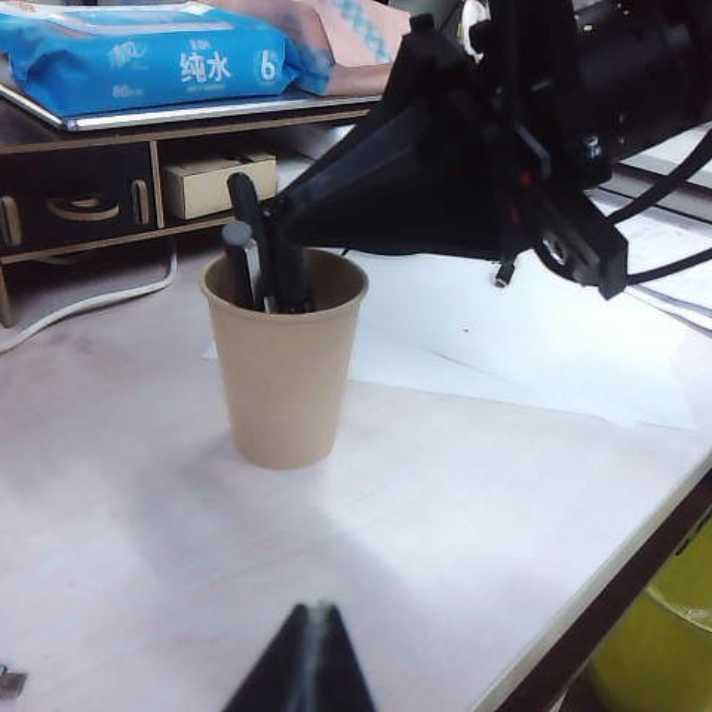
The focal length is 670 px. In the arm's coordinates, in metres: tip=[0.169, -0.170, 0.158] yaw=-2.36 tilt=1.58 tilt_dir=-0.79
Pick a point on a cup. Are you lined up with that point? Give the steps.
Cup: at (285, 362)
Spot straight below the gripper: below the image
Offset right in the image ~ -0.030 m
Offset up in the image ~ 0.194 m
Image right, in the arm's axes = (cos(yaw), sin(yaw)) = (cos(-2.36), sin(-2.36)) = (-0.710, -0.704)
Image up, in the arm's axes = (-sin(yaw), cos(yaw)) = (0.704, -0.710)
Move = offset right * image right + offset up * image up = -0.030 * (-0.710, -0.704) + 0.194 * (0.704, -0.710) = (0.158, -0.117) m
Goal = tip + move = (0.169, -0.170) + (0.158, -0.117) = (0.327, -0.287) m
Distance to move = sqrt(0.158**2 + (-0.117)**2) = 0.197 m
Lined up (within 0.02 m)? 0.197 >= 0.02, so no
